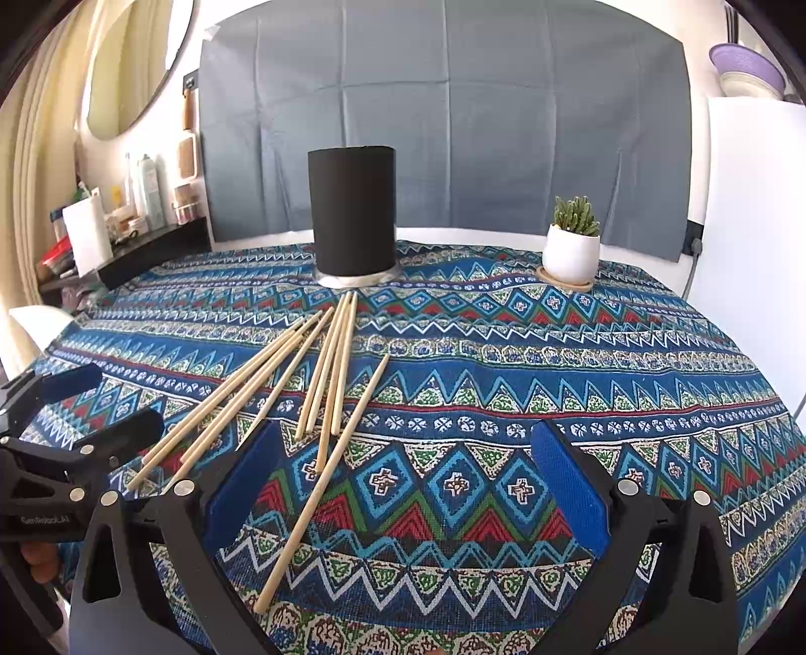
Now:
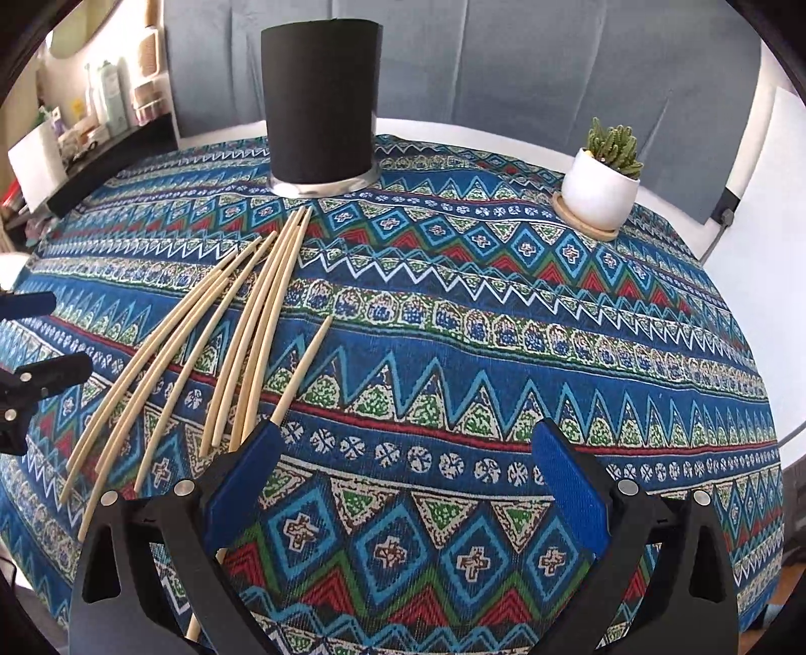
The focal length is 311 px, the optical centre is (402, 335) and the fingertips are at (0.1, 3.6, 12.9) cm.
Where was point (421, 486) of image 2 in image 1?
[471, 439]
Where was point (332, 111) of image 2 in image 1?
[366, 220]
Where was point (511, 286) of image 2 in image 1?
[511, 329]
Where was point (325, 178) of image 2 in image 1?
[361, 272]
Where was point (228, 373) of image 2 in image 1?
[315, 390]
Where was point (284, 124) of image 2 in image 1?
[327, 230]
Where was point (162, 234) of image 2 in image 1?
[229, 309]
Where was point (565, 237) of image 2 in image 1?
[548, 292]
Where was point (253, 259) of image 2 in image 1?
[319, 325]
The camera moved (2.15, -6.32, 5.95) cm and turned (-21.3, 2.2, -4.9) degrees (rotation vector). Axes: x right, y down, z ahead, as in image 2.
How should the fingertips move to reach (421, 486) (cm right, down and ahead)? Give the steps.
Same point in image 1: (471, 439)
Lens distortion: small
Without the rotation = (471, 439) rotated by (21.3, -2.2, 4.9) degrees = (451, 324)
Shift in y = 324 - 486 = -162 px
Pixels from centre = 324 - 335 = -11 px
Depth = (focal length * move down - pixels from centre * move ahead) / shift = (311 * (-6.32) - (-11) * 5.95) / (-162) = (-1965.52 - (-65.45)) / (-162) = -1900.07 / (-162) = 11.7 cm
Right of the camera ~ 0.8 cm
Down from the camera ~ 6.2 cm
Offset = (right, down, depth) - fingertips = (0.8, 6.2, 11.7) - (0.1, 3.6, 12.9) = (0.7, 2.6, -1.2) cm
Would closing now pinch that exact spot? no
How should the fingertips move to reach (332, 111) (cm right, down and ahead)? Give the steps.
Same point in image 1: (366, 220)
Lens distortion: too large to triangulate
Depth ~ 18.2 cm
Right of the camera ~ -5.1 cm
Down from the camera ~ -16.7 cm
Offset = (right, down, depth) - fingertips = (-5.1, -16.7, 18.2) - (0.1, 3.6, 12.9) = (-5.2, -20.3, 5.3) cm
Would closing now pinch that exact spot? no
